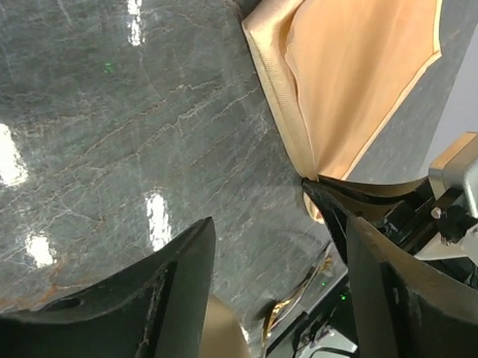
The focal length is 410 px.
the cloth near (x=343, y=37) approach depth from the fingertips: 17.8 centimeters
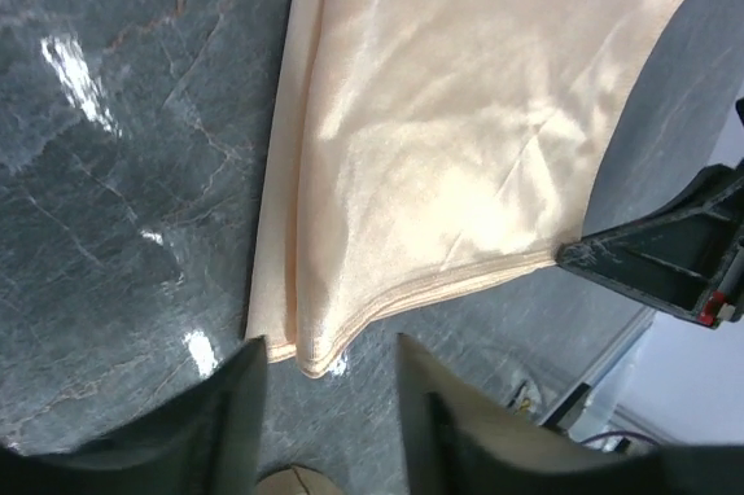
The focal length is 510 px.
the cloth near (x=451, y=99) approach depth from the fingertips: 10.0 centimeters
